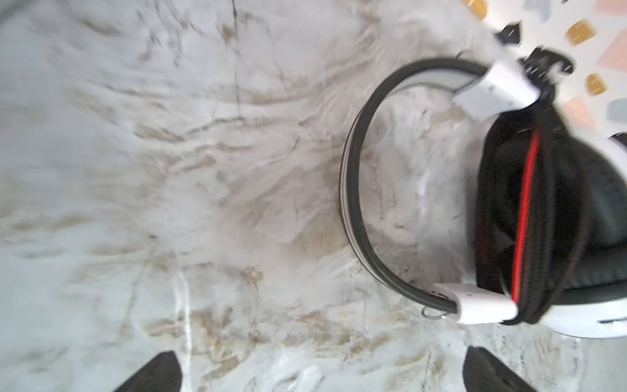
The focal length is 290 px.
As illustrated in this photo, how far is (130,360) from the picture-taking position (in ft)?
0.500

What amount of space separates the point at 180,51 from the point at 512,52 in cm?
33.4

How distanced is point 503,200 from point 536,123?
0.180 ft

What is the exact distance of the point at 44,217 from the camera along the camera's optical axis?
155 millimetres

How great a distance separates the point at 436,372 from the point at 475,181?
148 millimetres

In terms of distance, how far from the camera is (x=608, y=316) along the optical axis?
0.525 feet

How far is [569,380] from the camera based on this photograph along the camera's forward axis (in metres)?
0.235

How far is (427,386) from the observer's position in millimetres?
197

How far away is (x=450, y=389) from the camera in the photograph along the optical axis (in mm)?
201

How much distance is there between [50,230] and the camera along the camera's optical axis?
0.155m

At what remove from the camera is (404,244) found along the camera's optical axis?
8.43 inches

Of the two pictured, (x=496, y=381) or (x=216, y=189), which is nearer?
(x=496, y=381)

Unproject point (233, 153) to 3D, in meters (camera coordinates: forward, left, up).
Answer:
(0.191, 0.052, 0.025)

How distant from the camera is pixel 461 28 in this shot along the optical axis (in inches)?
11.09

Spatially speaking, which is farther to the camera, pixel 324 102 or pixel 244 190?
pixel 324 102

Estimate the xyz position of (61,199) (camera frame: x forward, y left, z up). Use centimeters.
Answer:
(15.9, 13.5, -0.2)

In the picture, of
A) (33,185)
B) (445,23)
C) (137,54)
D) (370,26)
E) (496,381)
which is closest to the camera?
(496,381)

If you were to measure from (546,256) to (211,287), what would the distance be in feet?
0.664

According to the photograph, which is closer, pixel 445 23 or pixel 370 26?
pixel 370 26

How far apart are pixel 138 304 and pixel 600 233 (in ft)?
0.878

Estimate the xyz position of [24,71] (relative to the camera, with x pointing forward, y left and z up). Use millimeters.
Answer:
(167, 159, 64)

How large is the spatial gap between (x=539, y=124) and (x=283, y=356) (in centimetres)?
20.9

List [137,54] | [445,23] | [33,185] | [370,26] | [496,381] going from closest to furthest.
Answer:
[496,381] → [33,185] → [137,54] → [370,26] → [445,23]
